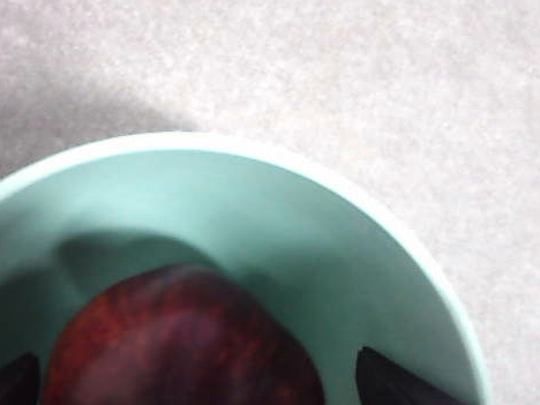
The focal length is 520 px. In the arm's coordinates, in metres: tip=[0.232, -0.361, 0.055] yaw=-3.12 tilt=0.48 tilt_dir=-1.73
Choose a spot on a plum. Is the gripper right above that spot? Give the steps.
Plum: at (182, 392)
Where the gripper would land: (204, 365)
Offset right in the image ≈ -0.006 m
Offset up in the image ≈ -0.002 m
Image right, in the arm's axes = (cos(yaw), sin(yaw)) = (cos(-3.12), sin(-3.12)) = (-1.000, -0.022)
Image up, in the arm's axes = (-sin(yaw), cos(yaw)) = (0.022, -1.000)
Move = offset right * image right + offset up * image up = -0.006 * (-1.000, -0.022) + (-0.002) * (0.022, -1.000) = (0.006, 0.002) m
Goal = tip + move = (0.232, -0.361) + (0.006, 0.002) = (0.238, -0.359) m
Distance to move = sqrt(0.006^2 + 0.002^2) = 0.006 m
Lined up (within 0.02 m)? 0.006 < 0.02, so yes
